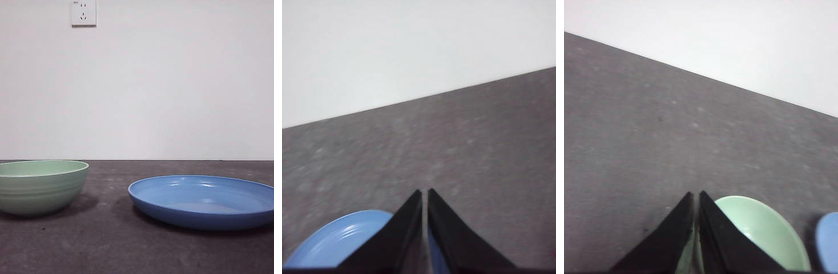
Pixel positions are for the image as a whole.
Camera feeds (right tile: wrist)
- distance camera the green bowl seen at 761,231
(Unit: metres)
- ~0.354 m
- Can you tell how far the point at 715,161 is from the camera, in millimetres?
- ~478 mm
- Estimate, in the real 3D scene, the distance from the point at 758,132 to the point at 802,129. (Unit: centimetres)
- ~18.1 cm
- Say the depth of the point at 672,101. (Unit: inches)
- ~23.3 in
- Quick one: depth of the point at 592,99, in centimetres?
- ~48.9 cm
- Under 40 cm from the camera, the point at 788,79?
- no
